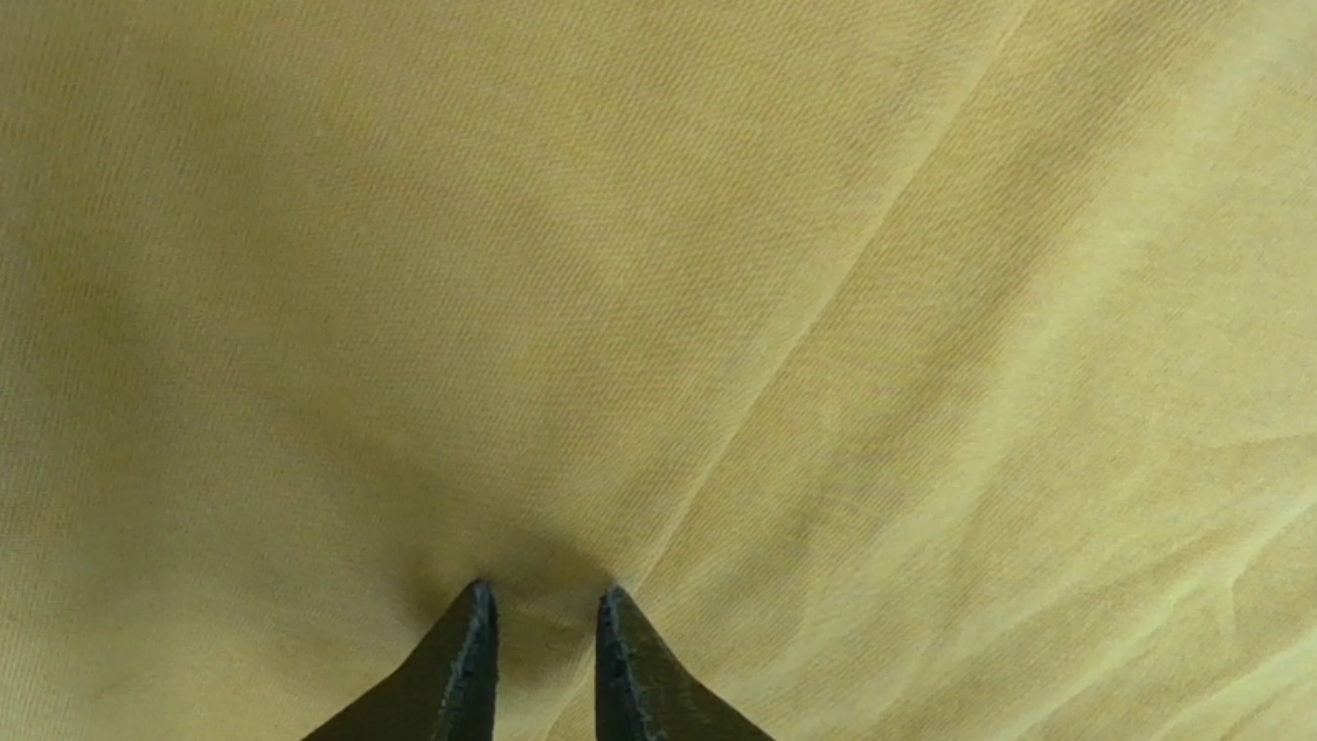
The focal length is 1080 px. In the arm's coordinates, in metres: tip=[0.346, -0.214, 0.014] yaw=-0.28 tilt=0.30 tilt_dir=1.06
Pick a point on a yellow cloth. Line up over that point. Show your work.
Yellow cloth: pixel (905, 263)
Where the gripper would land: (543, 600)
Error right in the picture ≈ 0.043 m
Error up in the picture ≈ 0.050 m
Picture right, in the arm's axes = (cos(yaw), sin(yaw)) = (cos(-0.28), sin(-0.28)) = (0.961, -0.276)
Picture up, in the arm's axes = (-sin(yaw), cos(yaw)) = (0.276, 0.961)
Move = error right · picture right + error up · picture up = 0.043 · (0.961, -0.276) + 0.050 · (0.276, 0.961) = (0.055, 0.036) m
Target = tip + move = (0.346, -0.214) + (0.055, 0.036) = (0.401, -0.178) m
Distance to move = √(0.055² + 0.036²) = 0.066 m
Lined up before moving (within 0.02 m)? 0.066 ≥ 0.02, so no
